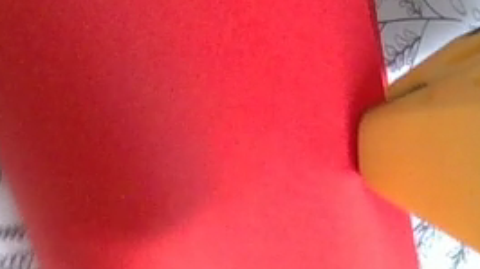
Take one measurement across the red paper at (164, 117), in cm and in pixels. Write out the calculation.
True size ≈ 7.1 cm
Opposite edges: (5, 169), (378, 49)
Apparent size = √((378 − 5)² + (169 − 49)²) = 392 px
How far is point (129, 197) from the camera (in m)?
0.116
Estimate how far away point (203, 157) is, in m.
0.120
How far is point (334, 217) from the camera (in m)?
0.137
